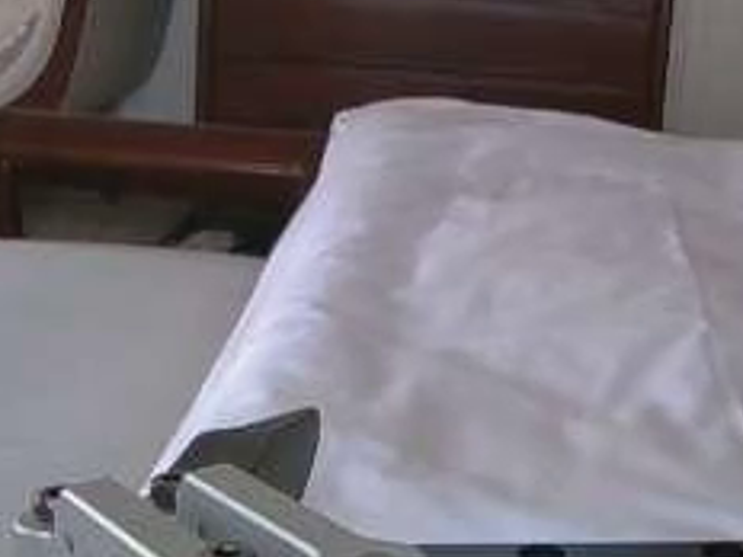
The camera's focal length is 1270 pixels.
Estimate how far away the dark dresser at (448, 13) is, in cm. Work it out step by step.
Physical span: about 112.0 cm
Opposite edges: (203, 4), (670, 22)
Span in the image = sqrt((670 - 203)^2 + (22 - 4)^2) = 467 px
Depth = focal length * physical span / span in the image = 1270 * 112.0 / 467 = 304.6 cm
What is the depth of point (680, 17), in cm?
352.3
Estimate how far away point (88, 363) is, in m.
1.159
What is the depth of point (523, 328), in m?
0.856
